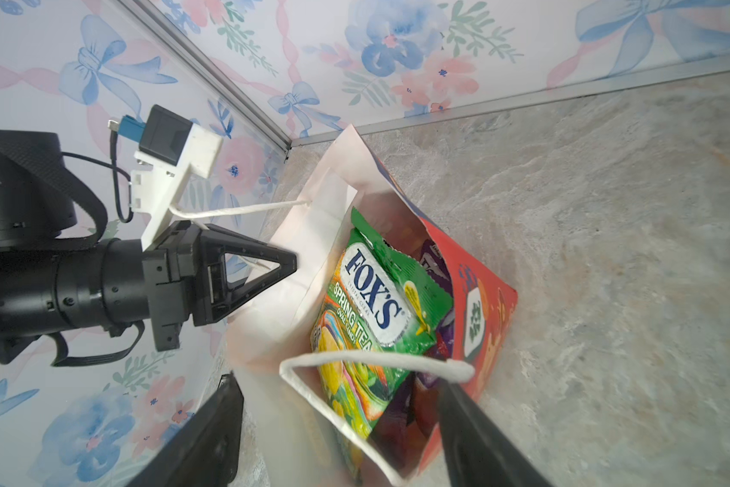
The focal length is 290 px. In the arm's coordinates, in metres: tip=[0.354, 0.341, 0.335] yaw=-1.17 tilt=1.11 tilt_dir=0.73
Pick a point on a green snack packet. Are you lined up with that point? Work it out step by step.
Green snack packet: at (385, 306)
Where the gripper would land if lowered straight down: (493, 411)
Gap right in the image ≈ -0.023 m
Gap up in the image ≈ 0.059 m
Image right, in the arm's axes = (cos(yaw), sin(yaw)) = (cos(-1.17), sin(-1.17)) = (0.390, -0.921)
Image up, in the arm's axes = (-sin(yaw), cos(yaw)) = (0.921, 0.390)
Move = gap right × image right + gap up × image up = -0.023 × (0.390, -0.921) + 0.059 × (0.921, 0.390) = (0.045, 0.044) m
Target = tip + move = (0.354, 0.341) + (0.045, 0.044) = (0.399, 0.385) m
Length of the move = √(0.045² + 0.044²) = 0.063 m
Lined up (within 0.02 m)? 0.063 ≥ 0.02, so no
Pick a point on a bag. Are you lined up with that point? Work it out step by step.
Bag: at (271, 326)
Where the gripper would land if lowered straight down: (493, 411)
Gap right in the image ≈ -0.132 m
Gap up in the image ≈ 0.061 m
Image right, in the arm's axes = (cos(yaw), sin(yaw)) = (cos(-1.17), sin(-1.17)) = (0.390, -0.921)
Image up, in the arm's axes = (-sin(yaw), cos(yaw)) = (0.921, 0.390)
Move = gap right × image right + gap up × image up = -0.132 × (0.390, -0.921) + 0.061 × (0.921, 0.390) = (0.005, 0.145) m
Target = tip + move = (0.354, 0.341) + (0.005, 0.145) = (0.359, 0.486) m
Length of the move = √(0.005² + 0.145²) = 0.145 m
Lined up (within 0.02 m)? 0.145 ≥ 0.02, so no
